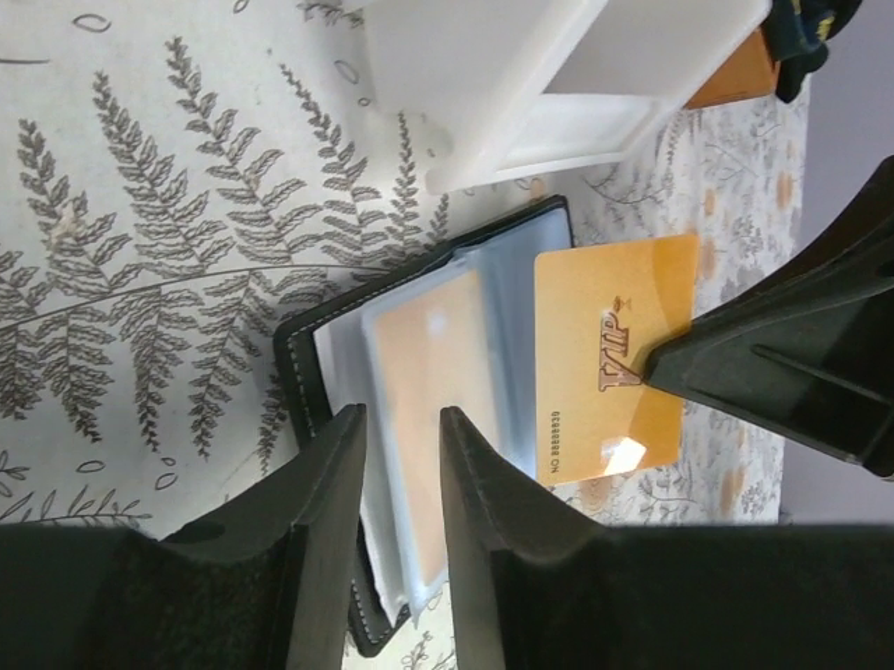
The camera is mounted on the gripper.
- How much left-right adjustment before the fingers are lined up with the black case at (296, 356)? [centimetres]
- 2.5 cm to the left
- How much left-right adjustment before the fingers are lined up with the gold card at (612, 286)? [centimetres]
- 6.5 cm to the right
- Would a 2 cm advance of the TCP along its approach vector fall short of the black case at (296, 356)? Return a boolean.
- False
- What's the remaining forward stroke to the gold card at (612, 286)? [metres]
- 0.053 m
